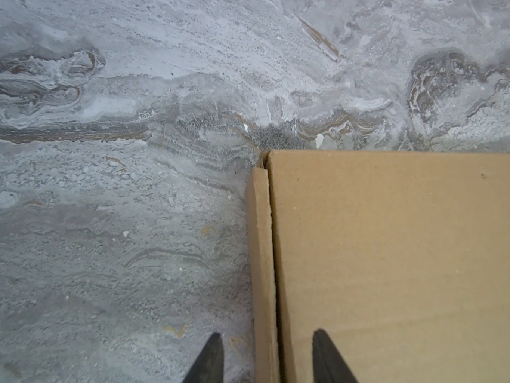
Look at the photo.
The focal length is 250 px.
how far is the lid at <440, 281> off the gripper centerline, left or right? Right 111 mm.
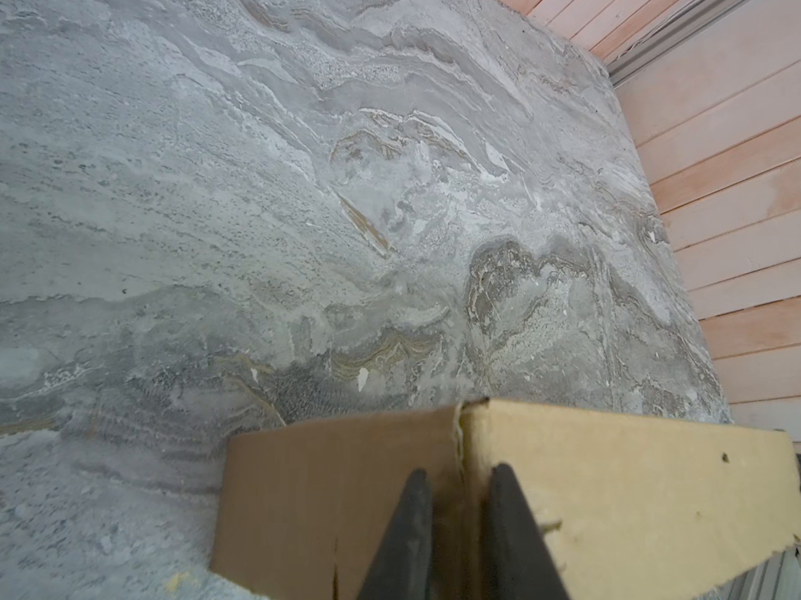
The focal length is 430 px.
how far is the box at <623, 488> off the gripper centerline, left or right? Right 51 mm.
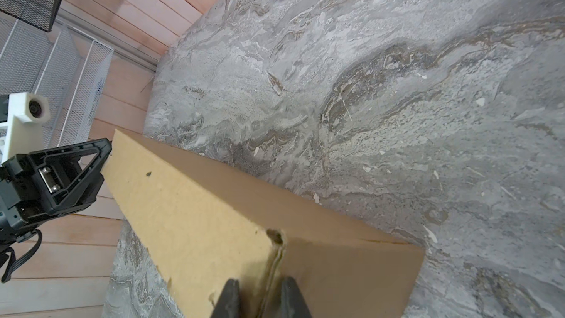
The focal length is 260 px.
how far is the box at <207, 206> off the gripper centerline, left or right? Left 23 mm.
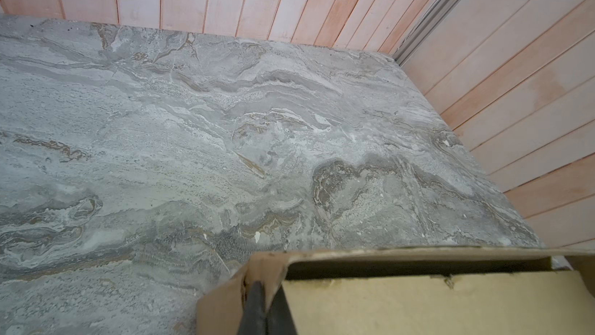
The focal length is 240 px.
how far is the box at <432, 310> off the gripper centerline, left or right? Right 88 mm.
